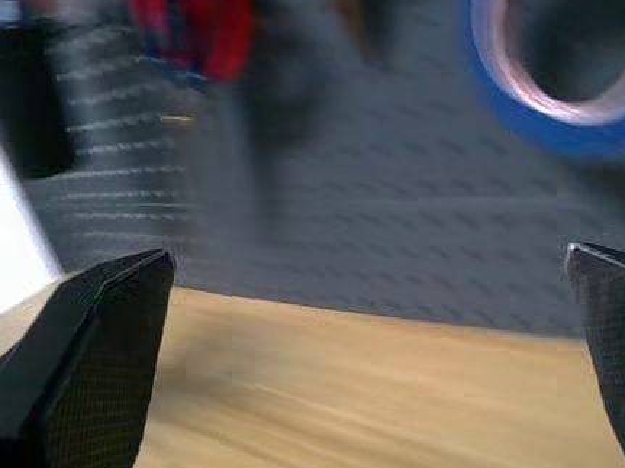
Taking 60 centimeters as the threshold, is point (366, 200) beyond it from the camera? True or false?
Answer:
False
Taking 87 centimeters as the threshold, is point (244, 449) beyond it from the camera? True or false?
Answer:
False
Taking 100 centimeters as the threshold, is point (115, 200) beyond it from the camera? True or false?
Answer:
False
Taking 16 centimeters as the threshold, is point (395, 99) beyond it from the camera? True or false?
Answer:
True
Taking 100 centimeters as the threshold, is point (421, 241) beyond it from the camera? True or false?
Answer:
False
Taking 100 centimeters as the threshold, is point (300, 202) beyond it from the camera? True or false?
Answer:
False
